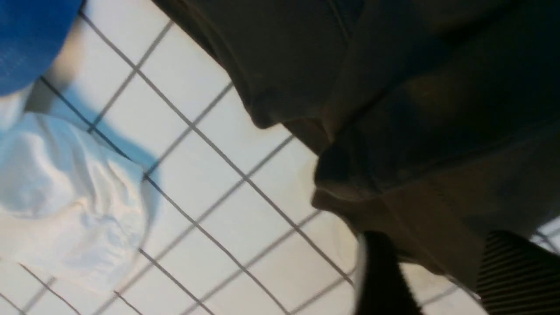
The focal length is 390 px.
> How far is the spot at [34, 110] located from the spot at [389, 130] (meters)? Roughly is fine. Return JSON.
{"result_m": 0.19}
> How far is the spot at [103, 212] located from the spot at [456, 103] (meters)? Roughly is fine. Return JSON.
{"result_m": 0.20}
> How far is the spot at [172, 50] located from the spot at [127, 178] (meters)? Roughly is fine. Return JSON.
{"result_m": 0.07}
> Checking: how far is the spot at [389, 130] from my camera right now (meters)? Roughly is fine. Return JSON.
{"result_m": 0.17}
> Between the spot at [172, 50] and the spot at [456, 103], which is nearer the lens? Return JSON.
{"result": "spot at [456, 103]"}
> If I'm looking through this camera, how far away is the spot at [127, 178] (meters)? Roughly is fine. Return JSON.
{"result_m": 0.22}
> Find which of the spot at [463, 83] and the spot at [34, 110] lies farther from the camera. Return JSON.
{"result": "spot at [34, 110]"}
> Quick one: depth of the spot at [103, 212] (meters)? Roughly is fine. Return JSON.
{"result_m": 0.23}
